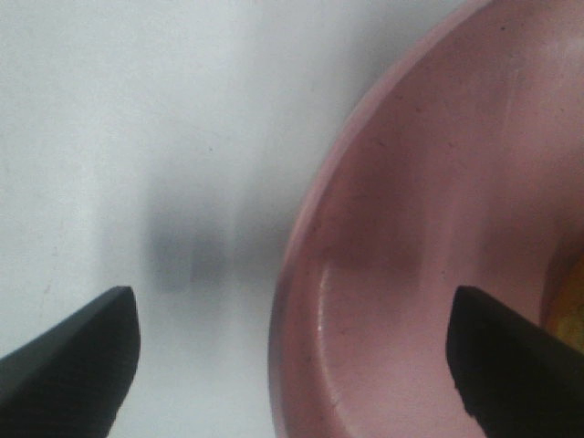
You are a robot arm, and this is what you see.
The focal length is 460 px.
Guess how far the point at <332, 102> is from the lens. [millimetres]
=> 134 millimetres.
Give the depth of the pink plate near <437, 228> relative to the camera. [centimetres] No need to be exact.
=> 14 centimetres.
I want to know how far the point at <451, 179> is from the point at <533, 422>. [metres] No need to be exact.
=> 0.07 metres.
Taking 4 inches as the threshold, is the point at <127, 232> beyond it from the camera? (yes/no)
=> Yes.
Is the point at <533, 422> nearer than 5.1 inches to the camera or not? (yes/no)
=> Yes.
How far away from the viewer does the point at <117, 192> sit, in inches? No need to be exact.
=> 5 inches.
